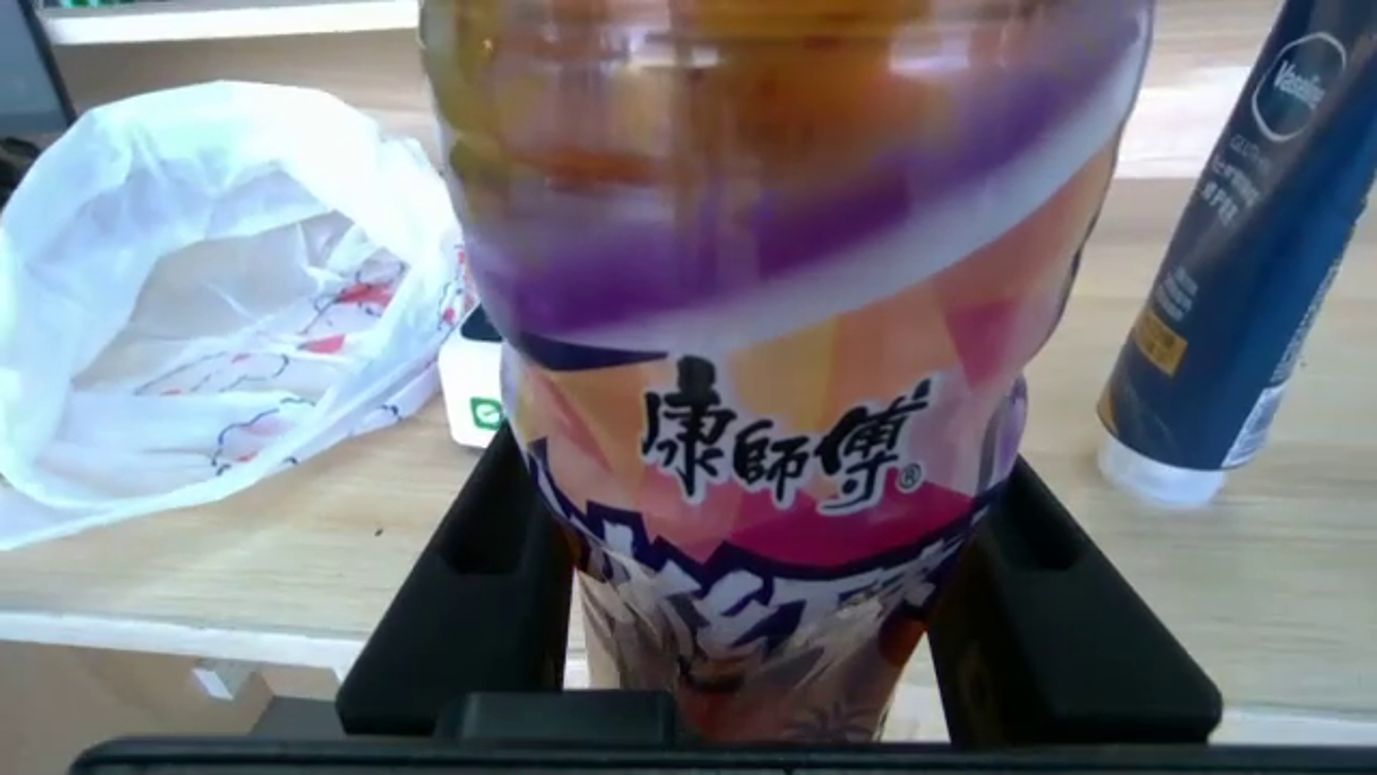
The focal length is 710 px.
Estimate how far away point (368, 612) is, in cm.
28.2
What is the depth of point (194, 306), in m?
0.500
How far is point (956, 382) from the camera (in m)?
0.067
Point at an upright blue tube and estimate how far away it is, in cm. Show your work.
Location: (1248, 259)
Edge pixels: (1183, 216), (1333, 282)
Size in pixels = √((1333 − 1183)² + (282 − 216)²) = 164 px
Real size ≈ 5.5 cm
Depth = focal length × real size ÷ size in pixels = 710 × 5.5 ÷ 164 = 23.8 cm
